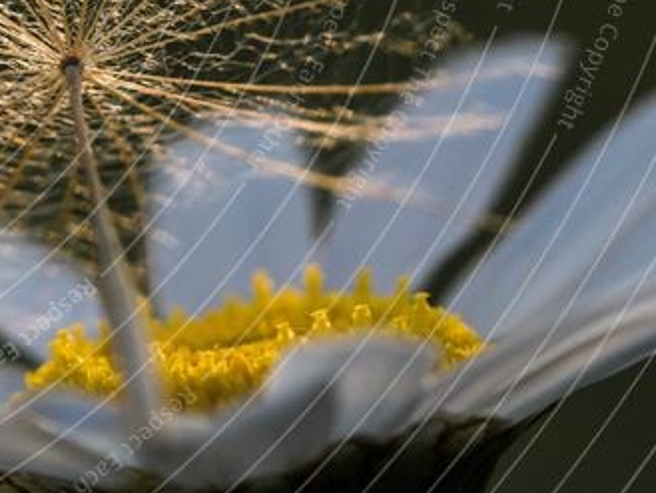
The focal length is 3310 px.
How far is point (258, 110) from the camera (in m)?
0.134
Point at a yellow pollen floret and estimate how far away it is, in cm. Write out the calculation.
Position in the image: (258, 338)
Endpoints: (30, 374), (453, 314)
Size in pixels = √((453 - 30)² + (374 - 314)²) = 427 px
Real size ≈ 1.6 cm
Depth = focal length · real size / size in pixels = 3310 · 1.6 / 427 = 12.4 cm
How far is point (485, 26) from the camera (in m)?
0.152
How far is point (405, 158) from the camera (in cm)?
14.3
